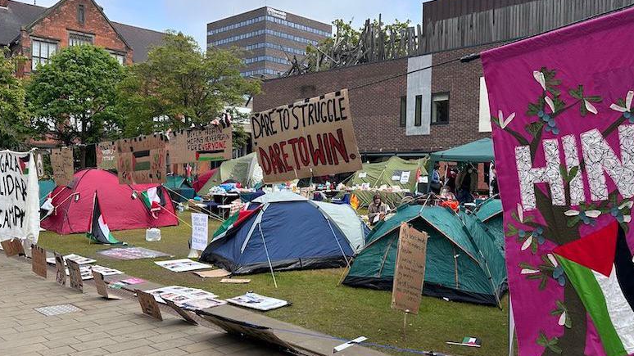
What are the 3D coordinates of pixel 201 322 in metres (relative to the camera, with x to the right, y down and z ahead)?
(-1.50, 1.88, 7.01)

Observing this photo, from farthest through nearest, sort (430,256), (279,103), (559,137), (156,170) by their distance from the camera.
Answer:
1. (279,103)
2. (156,170)
3. (430,256)
4. (559,137)

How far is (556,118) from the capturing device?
3.45 m

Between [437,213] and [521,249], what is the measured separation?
17.8 feet

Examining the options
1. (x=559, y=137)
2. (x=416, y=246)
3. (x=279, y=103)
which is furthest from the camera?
(x=279, y=103)

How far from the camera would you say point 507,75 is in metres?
3.73

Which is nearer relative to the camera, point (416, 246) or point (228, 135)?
point (416, 246)

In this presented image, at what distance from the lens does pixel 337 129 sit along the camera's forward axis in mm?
6631

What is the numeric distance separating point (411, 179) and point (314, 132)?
16775 millimetres

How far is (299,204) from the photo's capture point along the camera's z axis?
10.7 m

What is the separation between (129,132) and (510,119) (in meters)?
30.3

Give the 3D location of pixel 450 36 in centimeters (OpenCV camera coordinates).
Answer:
(665, -705, 2799)

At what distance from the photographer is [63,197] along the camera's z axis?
15732mm

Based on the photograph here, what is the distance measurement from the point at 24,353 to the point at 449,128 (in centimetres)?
2429

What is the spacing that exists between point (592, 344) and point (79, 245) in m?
12.4

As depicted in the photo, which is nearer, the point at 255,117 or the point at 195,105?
the point at 255,117

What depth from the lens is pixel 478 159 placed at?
594 inches

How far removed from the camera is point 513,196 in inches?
143

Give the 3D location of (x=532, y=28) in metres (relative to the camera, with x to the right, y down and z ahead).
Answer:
(10.01, -6.96, 26.35)

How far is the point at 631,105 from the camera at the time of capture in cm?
314

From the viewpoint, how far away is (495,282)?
8.40 m

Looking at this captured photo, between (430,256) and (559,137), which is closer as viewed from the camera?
(559,137)

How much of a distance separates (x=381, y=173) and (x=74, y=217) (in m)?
13.2
